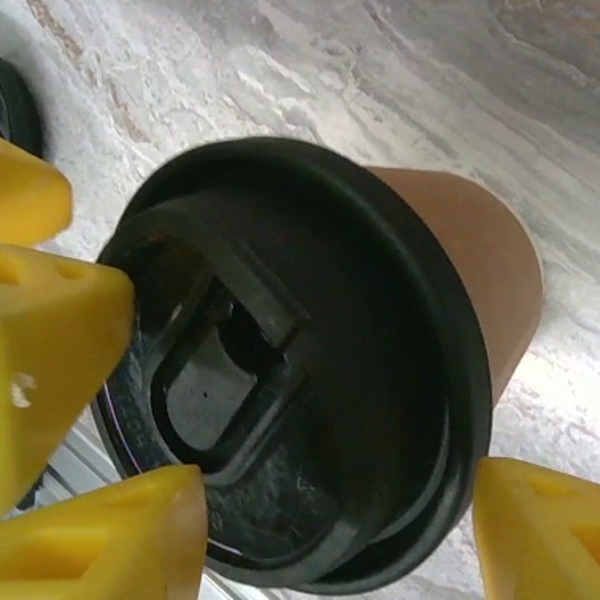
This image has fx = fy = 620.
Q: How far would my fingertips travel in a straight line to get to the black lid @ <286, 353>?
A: 24 mm
